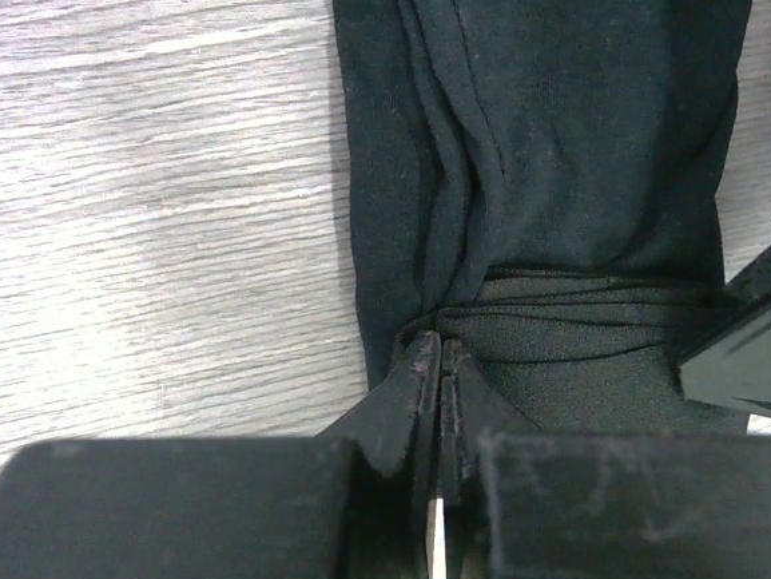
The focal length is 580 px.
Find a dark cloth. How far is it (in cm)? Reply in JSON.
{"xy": [540, 67], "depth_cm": 13.6}
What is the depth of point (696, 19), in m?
0.141
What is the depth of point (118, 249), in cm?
13.6
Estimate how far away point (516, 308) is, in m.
0.145
